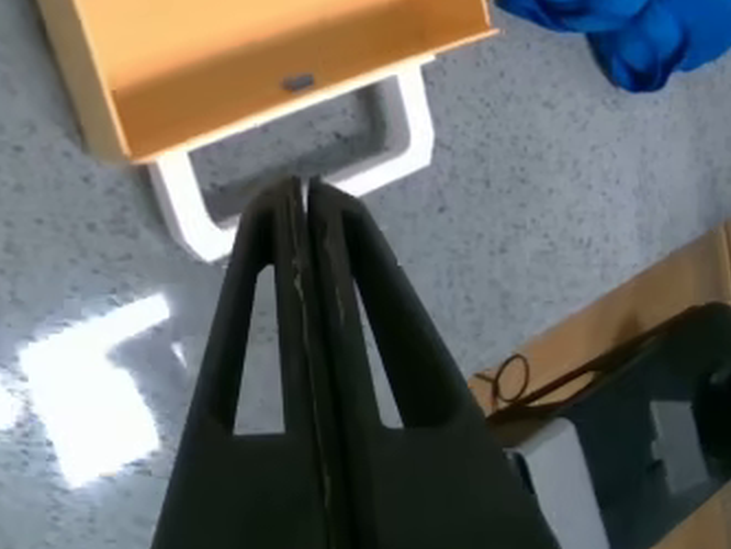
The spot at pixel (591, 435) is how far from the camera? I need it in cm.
The camera sees the spot at pixel (591, 435) at a depth of 56.7 cm.
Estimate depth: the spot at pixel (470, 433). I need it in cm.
The camera sees the spot at pixel (470, 433) at a depth of 8.6 cm.
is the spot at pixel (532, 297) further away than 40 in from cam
No
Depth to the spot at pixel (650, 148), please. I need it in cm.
The depth of the spot at pixel (650, 148) is 53.2 cm.
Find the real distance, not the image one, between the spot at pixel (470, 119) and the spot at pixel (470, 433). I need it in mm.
The 3D distance between the spot at pixel (470, 119) and the spot at pixel (470, 433) comes to 368 mm.
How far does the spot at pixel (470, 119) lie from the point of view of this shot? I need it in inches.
The spot at pixel (470, 119) is at a depth of 17.1 in.
